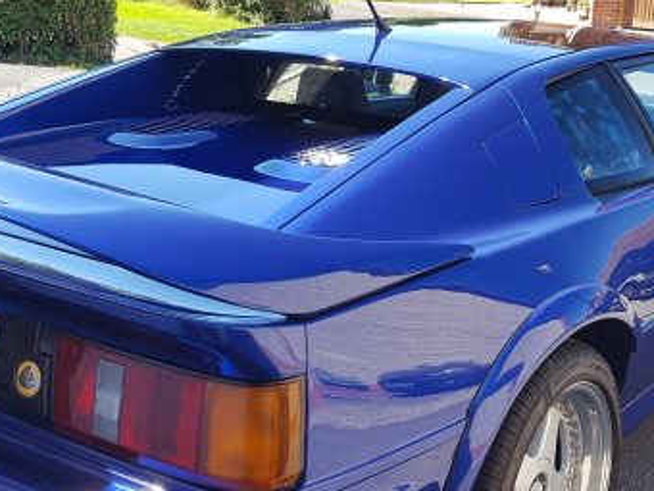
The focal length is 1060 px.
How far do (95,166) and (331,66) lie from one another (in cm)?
74

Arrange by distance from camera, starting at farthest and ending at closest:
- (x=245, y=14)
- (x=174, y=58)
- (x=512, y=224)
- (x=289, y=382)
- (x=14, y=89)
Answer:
(x=245, y=14) > (x=14, y=89) > (x=174, y=58) > (x=512, y=224) > (x=289, y=382)

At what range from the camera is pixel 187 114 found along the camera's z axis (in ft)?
11.1

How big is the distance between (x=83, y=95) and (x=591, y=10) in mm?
20093

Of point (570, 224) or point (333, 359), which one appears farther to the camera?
point (570, 224)

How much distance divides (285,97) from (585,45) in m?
0.95

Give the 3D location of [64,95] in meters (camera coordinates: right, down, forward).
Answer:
(-0.82, -0.47, 3.38)

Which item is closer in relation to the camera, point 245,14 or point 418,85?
point 418,85

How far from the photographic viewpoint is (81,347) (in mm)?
1925

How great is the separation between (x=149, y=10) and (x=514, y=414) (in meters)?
19.0

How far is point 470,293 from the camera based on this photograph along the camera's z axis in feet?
7.15

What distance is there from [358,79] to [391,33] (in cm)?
28

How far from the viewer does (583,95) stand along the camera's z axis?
3.02 metres

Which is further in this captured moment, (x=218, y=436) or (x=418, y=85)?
(x=418, y=85)

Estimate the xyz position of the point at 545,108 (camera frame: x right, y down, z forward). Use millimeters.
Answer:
(575, -359, 2780)

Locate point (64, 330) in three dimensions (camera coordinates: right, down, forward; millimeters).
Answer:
(-470, 153, 1925)

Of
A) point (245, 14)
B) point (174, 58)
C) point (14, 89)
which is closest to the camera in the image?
point (174, 58)

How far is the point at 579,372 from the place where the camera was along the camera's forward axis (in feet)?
8.22

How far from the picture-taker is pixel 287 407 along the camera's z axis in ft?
5.91

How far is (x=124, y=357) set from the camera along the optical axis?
188 centimetres

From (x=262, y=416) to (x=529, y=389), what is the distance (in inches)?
31.3

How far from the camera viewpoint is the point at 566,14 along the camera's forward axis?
25373 mm

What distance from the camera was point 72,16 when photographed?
42.0 feet
